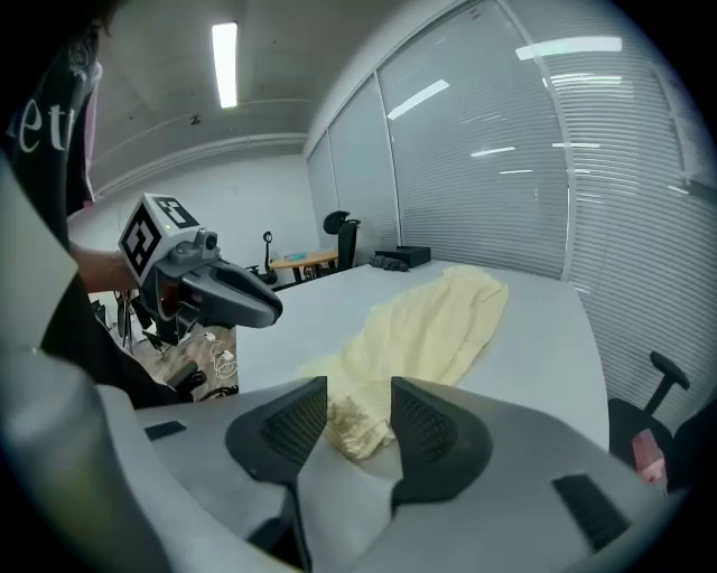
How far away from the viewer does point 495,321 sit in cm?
31.0

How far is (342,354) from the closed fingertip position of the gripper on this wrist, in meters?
0.195

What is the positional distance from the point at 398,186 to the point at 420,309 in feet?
3.646

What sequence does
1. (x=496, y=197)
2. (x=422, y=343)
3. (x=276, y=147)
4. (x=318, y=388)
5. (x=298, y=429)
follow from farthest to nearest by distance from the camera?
(x=276, y=147) → (x=496, y=197) → (x=422, y=343) → (x=318, y=388) → (x=298, y=429)

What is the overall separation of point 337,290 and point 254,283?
458 mm

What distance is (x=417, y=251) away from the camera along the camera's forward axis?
82.3 cm

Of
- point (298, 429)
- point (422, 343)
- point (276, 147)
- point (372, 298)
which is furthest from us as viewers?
point (276, 147)

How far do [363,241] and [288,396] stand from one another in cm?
179.4

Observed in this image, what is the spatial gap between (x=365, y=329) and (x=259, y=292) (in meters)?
0.227

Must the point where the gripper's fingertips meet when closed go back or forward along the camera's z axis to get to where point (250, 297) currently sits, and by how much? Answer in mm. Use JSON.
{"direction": "forward", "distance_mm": 54}

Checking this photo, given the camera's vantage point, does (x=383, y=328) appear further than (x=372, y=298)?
No

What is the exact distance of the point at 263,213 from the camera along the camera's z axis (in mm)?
2560

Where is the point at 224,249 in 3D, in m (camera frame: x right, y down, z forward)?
(-2.315, -0.693, 2.411)

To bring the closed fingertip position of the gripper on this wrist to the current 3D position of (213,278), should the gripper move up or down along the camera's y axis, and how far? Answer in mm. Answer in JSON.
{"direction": "up", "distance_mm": 65}

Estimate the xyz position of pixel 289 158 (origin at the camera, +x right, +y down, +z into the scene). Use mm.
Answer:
(-1260, -2355, 2464)

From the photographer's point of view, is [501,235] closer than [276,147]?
Yes

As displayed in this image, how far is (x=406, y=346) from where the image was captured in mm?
280

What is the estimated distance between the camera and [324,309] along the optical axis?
0.499 meters

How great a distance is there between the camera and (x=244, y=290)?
0.614ft

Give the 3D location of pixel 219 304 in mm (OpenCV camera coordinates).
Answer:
(-134, 15, 133)

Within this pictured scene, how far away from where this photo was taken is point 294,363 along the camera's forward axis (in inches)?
11.56

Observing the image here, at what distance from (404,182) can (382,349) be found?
120.5cm

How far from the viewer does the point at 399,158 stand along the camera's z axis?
3.363 ft

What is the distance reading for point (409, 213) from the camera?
3.728 feet

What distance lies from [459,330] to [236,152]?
12.471ft

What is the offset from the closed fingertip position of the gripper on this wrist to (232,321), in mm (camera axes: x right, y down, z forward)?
(-119, -21, 37)

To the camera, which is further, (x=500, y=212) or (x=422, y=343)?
(x=500, y=212)
